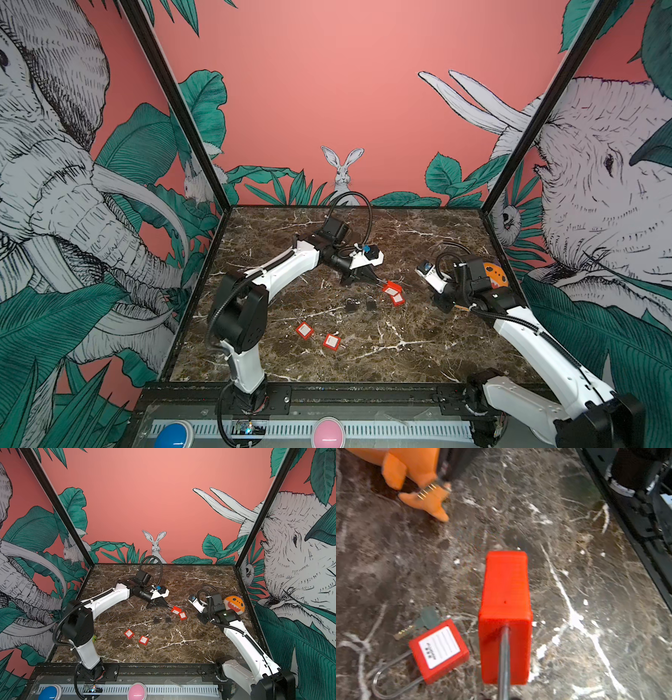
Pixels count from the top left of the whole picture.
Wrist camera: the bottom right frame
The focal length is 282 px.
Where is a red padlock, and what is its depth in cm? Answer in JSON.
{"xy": [505, 623], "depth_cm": 10.2}
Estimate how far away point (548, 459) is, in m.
0.466
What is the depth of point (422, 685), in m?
0.265
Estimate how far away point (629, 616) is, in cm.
31.6
